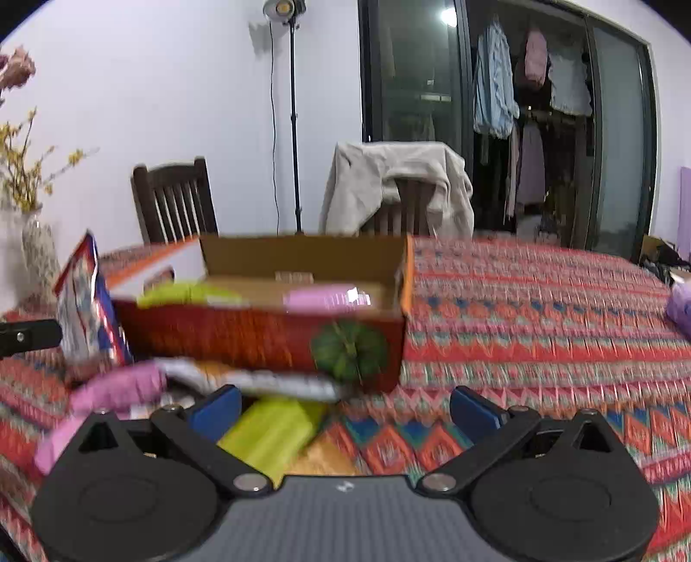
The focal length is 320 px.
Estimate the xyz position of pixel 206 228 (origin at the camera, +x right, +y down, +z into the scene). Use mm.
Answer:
(-550, -329, 1154)

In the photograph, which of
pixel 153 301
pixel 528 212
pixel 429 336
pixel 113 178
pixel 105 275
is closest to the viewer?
pixel 153 301

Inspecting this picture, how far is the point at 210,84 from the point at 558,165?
358.5cm

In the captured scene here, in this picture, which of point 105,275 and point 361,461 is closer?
point 361,461

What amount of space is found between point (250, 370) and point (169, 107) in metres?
1.12

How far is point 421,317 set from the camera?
35.7 centimetres

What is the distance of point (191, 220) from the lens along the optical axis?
106.0 centimetres

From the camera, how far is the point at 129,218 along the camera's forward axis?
0.78 m

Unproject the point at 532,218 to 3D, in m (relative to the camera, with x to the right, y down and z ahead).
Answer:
(2.170, -1.089, 3.181)

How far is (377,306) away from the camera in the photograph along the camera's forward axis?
1.269 feet

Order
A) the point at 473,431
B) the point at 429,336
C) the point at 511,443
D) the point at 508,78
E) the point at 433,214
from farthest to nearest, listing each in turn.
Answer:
the point at 508,78 → the point at 433,214 → the point at 429,336 → the point at 473,431 → the point at 511,443

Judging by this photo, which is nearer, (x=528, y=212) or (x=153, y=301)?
(x=153, y=301)

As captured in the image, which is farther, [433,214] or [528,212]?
[528,212]

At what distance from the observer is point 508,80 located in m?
1.82

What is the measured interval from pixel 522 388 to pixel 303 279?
0.33 metres

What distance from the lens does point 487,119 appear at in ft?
6.65

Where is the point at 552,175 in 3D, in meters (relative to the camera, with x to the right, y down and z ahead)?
(2.359, -1.555, 2.872)

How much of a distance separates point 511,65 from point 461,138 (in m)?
1.21

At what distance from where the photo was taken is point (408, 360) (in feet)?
0.94

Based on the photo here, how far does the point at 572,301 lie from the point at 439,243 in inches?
12.23

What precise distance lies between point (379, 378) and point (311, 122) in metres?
1.82

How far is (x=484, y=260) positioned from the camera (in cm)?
53.9

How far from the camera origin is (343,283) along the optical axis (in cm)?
45.5
